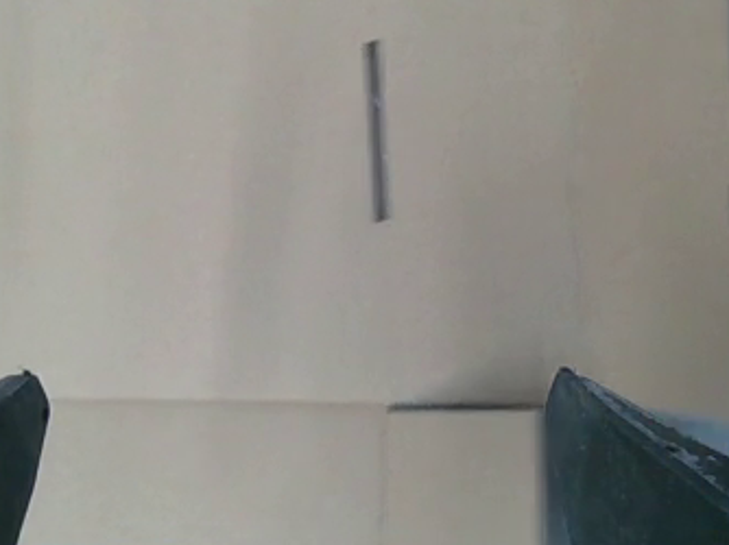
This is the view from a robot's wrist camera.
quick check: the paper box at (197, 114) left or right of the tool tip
Left.
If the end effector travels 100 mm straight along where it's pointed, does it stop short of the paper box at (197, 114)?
Yes.
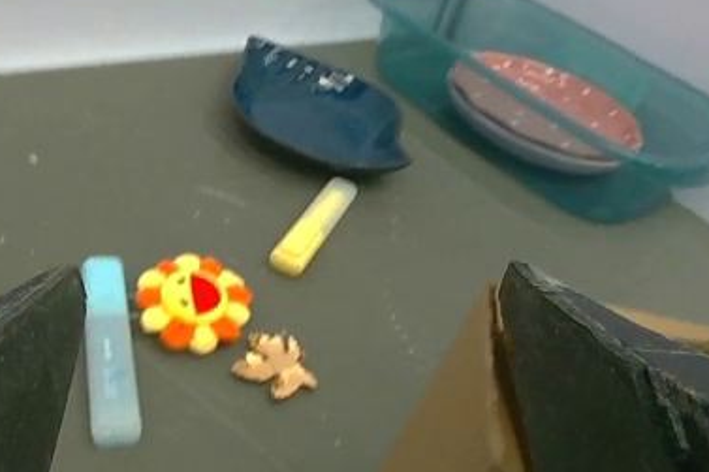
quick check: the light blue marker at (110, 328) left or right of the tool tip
Left.
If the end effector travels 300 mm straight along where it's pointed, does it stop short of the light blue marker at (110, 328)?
No.
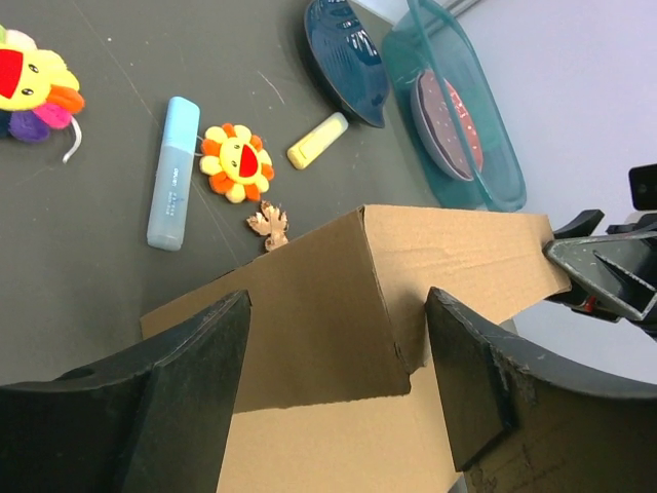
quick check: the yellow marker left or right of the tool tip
Left.
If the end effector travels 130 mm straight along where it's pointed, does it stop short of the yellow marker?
Yes.
